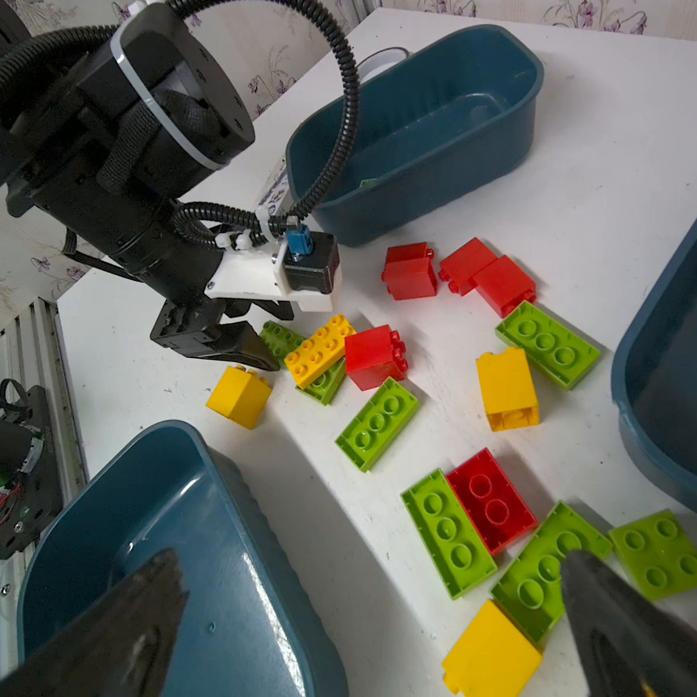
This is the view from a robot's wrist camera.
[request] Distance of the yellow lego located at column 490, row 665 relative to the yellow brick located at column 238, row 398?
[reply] Somewhere around 24.4 cm.
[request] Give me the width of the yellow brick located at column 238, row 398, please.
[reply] Around 4.3 cm across.
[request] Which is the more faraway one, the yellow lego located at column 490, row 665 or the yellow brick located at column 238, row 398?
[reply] The more distant is the yellow brick.
